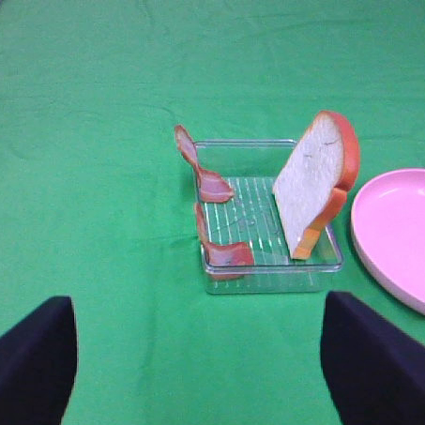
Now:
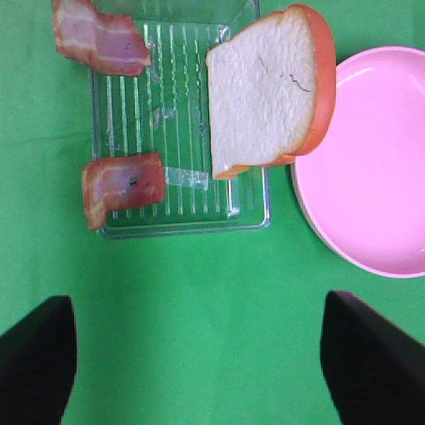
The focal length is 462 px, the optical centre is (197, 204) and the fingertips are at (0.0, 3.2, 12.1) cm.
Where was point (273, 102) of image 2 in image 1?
[319, 166]
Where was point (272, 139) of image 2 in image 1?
[324, 186]
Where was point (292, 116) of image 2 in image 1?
[332, 162]
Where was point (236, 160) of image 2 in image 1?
[305, 225]
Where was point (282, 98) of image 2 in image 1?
[324, 159]
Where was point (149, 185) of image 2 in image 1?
[241, 261]
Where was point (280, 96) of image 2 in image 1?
[322, 159]
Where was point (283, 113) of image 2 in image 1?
[326, 165]
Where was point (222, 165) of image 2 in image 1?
[296, 240]
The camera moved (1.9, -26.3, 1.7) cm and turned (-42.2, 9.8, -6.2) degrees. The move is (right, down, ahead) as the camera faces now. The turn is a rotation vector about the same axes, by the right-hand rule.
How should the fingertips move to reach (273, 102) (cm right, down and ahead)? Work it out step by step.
In image 1: (319, 166)
Lens distortion: small
Without the rotation = (319, 166) rotated by (42.2, -9.8, 6.2) degrees = (296, -259)
Parallax in y = -259 - 102 = -361 px
Pixels from centre = -259 - 204 = -463 px
Depth = (focal length * move down - pixels from centre * move ahead) / parallax = (462 * (-26.3) - (-463) * 1.7) / (-361) = (-12150.6 - (-787.1)) / (-361) = -11363.5 / (-361) = 31.5 cm
Right of the camera = (x - centre x) * depth / focal length = (273 - 197) * 31.5 / 462 = 5.2 cm
Down from the camera = (y - centre y) * depth / focal length = (102 - 204) * 31.5 / 462 = -7.0 cm
From the fingertips = (right, down, depth) - fingertips = (5.2, -7.0, 31.5) - (0.0, 3.2, 12.1) = (5.2, -10.2, 19.4) cm
Between the fingers? no
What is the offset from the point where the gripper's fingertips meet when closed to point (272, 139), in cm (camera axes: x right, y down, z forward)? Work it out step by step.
In image 1: (324, 186)
Lens distortion: small
Without the rotation = (324, 186) rotated by (42.2, -9.8, 6.2) degrees = (294, -221)
Parallax in y = -221 - 139 = -360 px
Pixels from centre = -221 - 204 = -425 px
Depth = (focal length * move down - pixels from centre * move ahead) / parallax = (462 * (-26.3) - (-425) * 1.7) / (-360) = (-12150.6 - (-722.5)) / (-360) = -11428.1 / (-360) = 31.7 cm
Right of the camera = (x - centre x) * depth / focal length = (272 - 197) * 31.7 / 462 = 5.1 cm
Down from the camera = (y - centre y) * depth / focal length = (139 - 204) * 31.7 / 462 = -4.5 cm
From the fingertips = (right, down, depth) - fingertips = (5.1, -4.5, 31.7) - (0.0, 3.2, 12.1) = (5.1, -7.7, 19.6) cm
Between the fingers? no
